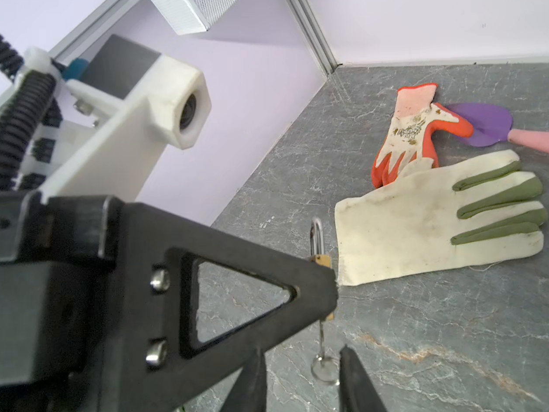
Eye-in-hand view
[request] Looking at the gripper camera image, is the cream-and-green glove at pixel column 458, row 215 wider than 78 millimeters?
A: Yes
B: No
[reply] A
[request] To put the orange glove at pixel column 420, row 117 at the cream-and-green glove at pixel column 458, row 215, which way in the frame must it move? Choose up or down.
A: down
B: up
[reply] A
